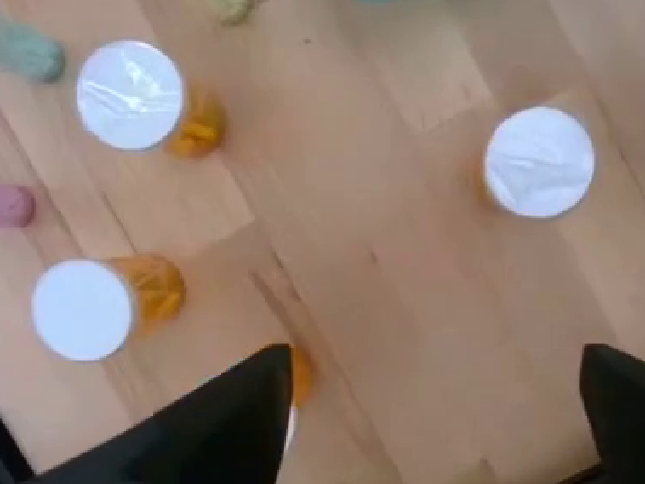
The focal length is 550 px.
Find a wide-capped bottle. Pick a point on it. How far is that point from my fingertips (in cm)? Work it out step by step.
Where the fingertips would meet: pixel (450, 369), depth ~ 10.9 cm
Wide-capped bottle: pixel (538, 159), depth ~ 22.5 cm
Ahead = object depth - fingertip depth = 22.5 - 10.9 = 11.6 cm
Right of the fingertips ~ 4.7 cm
Down from the fingertips ~ -6.6 cm
Total distance = sqrt(ahead**2 + right**2 + down**2) = sqrt(11.6**2 + 4.7**2 + (-6.6)**2) = 14.1 cm
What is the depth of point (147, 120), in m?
0.23
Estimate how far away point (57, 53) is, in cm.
28.7
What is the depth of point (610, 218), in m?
0.29
